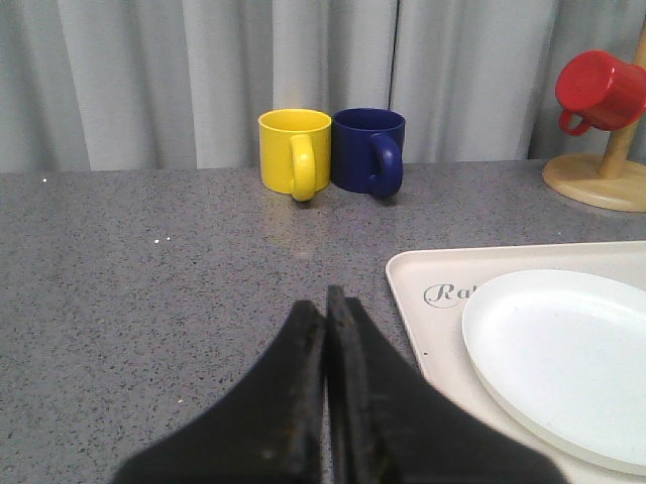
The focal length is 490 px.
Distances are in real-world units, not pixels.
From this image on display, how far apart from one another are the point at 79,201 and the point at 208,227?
0.170 metres

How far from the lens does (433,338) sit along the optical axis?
0.382m

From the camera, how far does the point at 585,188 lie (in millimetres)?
595

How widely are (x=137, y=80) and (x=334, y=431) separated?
0.600 m

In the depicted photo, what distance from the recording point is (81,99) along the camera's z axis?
0.608 meters

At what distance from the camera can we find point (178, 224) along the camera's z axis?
532 millimetres

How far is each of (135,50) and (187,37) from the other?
7.1 centimetres

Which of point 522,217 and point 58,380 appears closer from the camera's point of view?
point 58,380

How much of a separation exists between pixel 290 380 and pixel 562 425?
0.297 metres

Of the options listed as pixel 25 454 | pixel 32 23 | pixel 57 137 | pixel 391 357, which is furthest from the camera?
pixel 57 137

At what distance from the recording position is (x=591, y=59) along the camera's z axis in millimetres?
518

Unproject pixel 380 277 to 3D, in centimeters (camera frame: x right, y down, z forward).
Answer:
(5.1, 5.3, 45.2)

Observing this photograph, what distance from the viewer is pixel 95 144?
0.640 meters

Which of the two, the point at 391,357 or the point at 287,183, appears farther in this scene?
the point at 287,183

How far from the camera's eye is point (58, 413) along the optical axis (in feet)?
1.045

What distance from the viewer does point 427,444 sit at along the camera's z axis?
0.204ft

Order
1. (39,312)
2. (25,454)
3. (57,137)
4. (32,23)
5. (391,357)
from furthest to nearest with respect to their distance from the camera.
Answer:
1. (57,137)
2. (32,23)
3. (39,312)
4. (25,454)
5. (391,357)

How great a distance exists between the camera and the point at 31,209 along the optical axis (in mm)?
559

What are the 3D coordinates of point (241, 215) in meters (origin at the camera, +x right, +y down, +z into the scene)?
(-0.092, -0.005, 0.551)

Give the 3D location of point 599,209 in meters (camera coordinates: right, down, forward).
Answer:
(0.314, -0.012, 0.570)

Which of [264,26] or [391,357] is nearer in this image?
[391,357]

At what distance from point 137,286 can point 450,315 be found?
0.269 m

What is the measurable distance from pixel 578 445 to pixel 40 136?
0.684 meters
